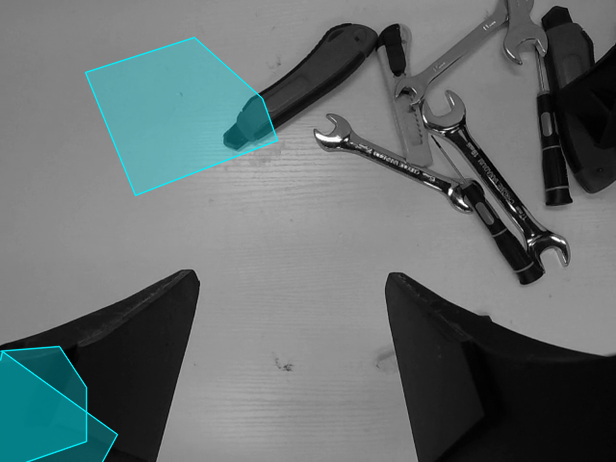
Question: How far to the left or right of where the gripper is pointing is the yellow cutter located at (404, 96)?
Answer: Roughly 0.092 meters to the right.

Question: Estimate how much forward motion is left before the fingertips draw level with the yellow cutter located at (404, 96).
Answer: About 0.221 meters along the axis.

